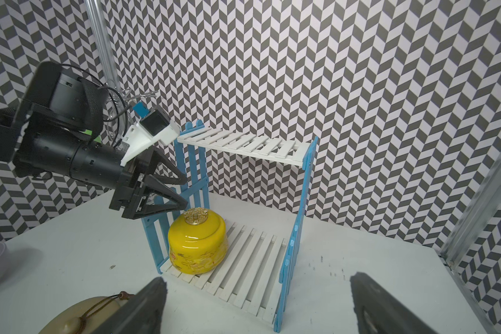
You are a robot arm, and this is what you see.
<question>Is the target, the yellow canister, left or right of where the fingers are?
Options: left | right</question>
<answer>left</answer>
